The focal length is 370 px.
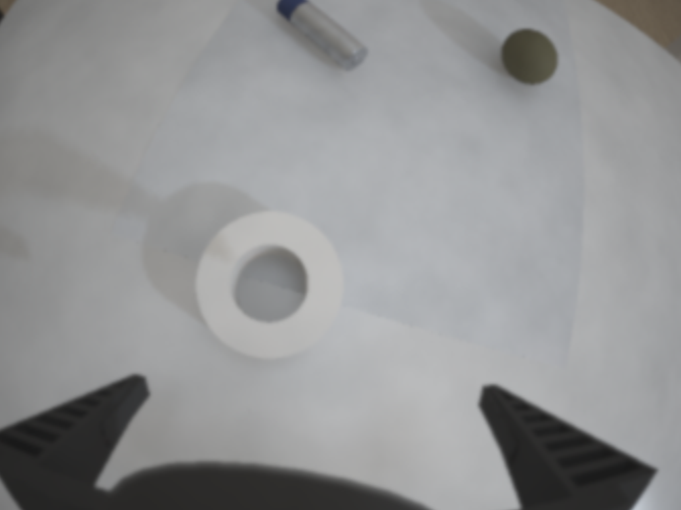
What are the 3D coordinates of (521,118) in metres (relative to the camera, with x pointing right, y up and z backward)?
(0.118, 0.091, -0.208)

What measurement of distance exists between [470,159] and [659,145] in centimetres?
23.5

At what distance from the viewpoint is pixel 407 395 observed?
16.2 centimetres

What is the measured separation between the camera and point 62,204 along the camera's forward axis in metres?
0.156

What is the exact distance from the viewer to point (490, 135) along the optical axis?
20.1 cm

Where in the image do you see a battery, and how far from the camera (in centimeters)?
(322,31), 18.1 centimeters

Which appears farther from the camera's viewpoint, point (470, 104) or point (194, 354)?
point (470, 104)

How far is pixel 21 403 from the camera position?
130 millimetres

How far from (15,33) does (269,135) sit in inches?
10.22

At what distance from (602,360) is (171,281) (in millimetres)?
252

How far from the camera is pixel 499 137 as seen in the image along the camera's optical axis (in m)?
0.201

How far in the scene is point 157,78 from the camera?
17.9 cm

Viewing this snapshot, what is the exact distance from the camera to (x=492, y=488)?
15.7cm

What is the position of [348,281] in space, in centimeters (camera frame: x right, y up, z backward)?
(0.4, -1.2, -16.9)

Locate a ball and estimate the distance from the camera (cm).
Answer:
(529, 55), 18.4 cm

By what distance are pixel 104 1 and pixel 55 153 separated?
137mm

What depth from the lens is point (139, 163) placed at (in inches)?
6.58
